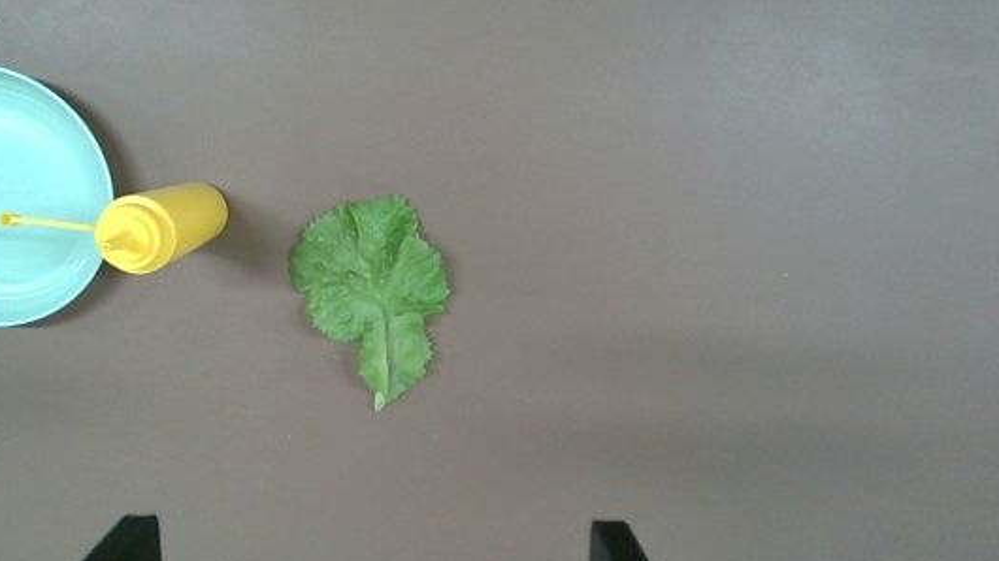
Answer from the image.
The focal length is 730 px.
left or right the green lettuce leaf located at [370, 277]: left
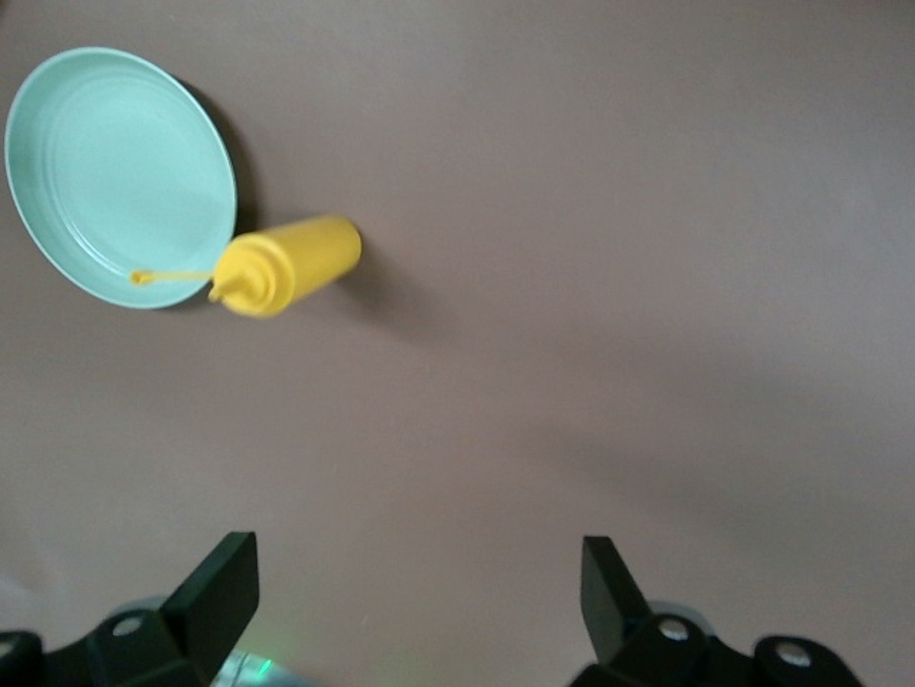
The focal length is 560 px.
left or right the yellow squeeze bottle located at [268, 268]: left
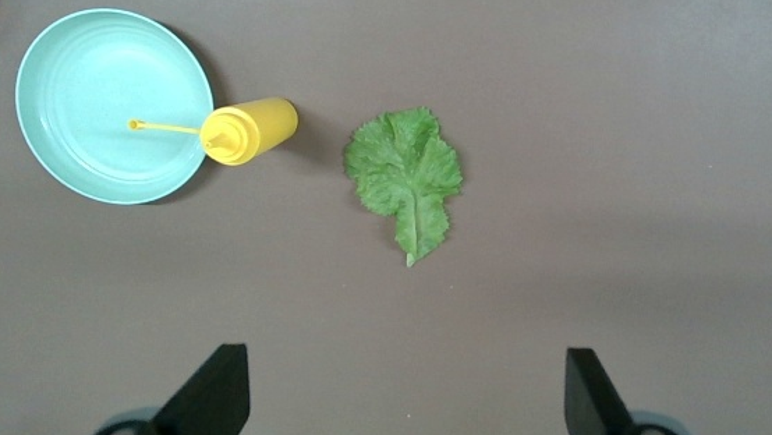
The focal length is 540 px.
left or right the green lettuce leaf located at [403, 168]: left
